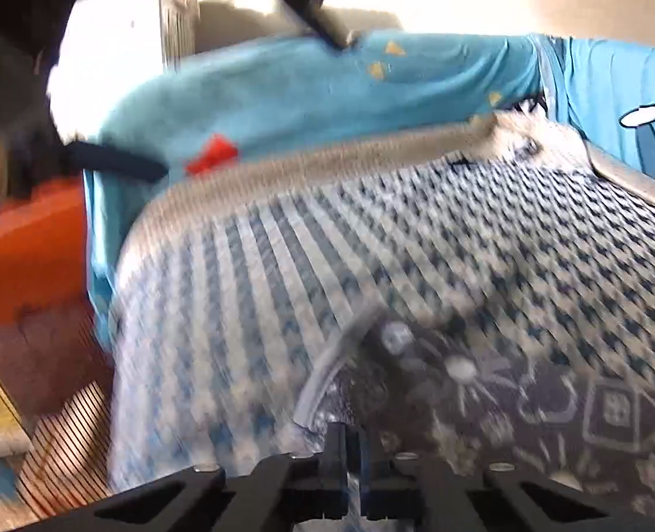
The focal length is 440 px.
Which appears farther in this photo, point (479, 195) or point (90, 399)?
point (90, 399)

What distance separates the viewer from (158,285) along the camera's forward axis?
0.341m

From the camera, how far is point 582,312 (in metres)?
0.236

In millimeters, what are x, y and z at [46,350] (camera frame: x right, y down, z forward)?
(-421, 109, 549)

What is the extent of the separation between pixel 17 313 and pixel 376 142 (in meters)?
0.557

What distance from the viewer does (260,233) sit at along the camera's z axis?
37.1cm

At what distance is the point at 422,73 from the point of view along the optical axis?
0.470m

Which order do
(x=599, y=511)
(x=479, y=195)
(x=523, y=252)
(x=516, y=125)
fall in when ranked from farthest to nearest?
(x=516, y=125), (x=479, y=195), (x=523, y=252), (x=599, y=511)

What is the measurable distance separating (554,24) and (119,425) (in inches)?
42.79

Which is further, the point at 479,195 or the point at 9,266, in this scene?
the point at 9,266

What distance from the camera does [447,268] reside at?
28.9cm

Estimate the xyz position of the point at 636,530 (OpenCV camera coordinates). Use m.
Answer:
(0.050, 0.041, 0.048)

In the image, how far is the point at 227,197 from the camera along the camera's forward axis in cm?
44.1

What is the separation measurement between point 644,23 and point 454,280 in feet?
3.629

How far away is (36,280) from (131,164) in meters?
0.488

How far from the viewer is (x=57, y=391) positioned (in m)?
0.547

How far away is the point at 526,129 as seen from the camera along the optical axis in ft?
1.664

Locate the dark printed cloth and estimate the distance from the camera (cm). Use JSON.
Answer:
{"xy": [607, 424], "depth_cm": 16.1}
